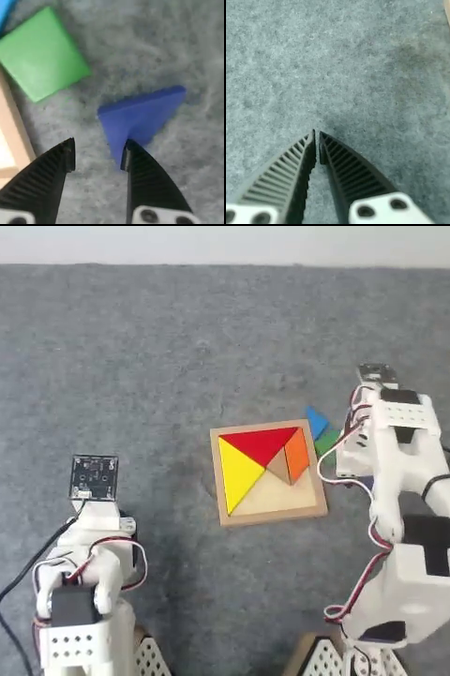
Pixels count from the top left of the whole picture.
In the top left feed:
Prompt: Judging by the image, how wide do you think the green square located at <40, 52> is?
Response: ~3.6 centimeters

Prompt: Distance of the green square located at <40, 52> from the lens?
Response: ~10.1 centimeters

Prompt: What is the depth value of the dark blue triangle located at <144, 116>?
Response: ~11.9 centimeters

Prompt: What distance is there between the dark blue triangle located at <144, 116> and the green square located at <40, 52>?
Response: ~6.5 centimeters

